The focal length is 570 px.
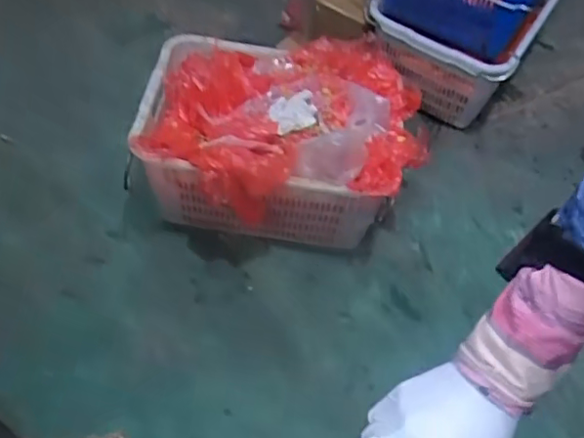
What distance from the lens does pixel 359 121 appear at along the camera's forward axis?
1.278m

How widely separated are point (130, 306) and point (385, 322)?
584 millimetres

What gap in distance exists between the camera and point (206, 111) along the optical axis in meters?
1.316

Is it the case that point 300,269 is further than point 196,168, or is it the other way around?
point 300,269

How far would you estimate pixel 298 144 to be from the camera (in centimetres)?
124.6

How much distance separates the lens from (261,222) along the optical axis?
1372 millimetres

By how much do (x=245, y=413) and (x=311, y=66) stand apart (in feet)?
2.670

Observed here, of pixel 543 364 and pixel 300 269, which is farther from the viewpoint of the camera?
pixel 300 269

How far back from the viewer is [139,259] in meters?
1.364

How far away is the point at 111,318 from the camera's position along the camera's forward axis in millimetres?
1276

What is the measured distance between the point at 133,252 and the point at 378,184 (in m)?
0.605

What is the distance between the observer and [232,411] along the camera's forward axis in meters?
1.188

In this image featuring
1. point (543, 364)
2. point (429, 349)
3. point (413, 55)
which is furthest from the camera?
point (413, 55)

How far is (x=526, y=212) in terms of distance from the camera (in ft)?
5.268

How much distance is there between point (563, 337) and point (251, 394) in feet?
2.995

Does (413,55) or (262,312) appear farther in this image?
(413,55)

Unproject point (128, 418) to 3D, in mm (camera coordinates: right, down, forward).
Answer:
(-331, 404, 1162)

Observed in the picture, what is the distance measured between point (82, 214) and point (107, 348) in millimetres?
384

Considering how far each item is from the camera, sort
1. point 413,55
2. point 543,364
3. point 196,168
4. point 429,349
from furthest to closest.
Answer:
1. point 413,55
2. point 429,349
3. point 196,168
4. point 543,364

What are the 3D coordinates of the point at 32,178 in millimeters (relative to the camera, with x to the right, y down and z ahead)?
(-637, -100, 1411)

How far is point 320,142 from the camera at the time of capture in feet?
3.990

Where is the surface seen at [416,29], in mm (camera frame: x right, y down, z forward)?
(341, -518, 1574)

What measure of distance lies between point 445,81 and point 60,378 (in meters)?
1.279
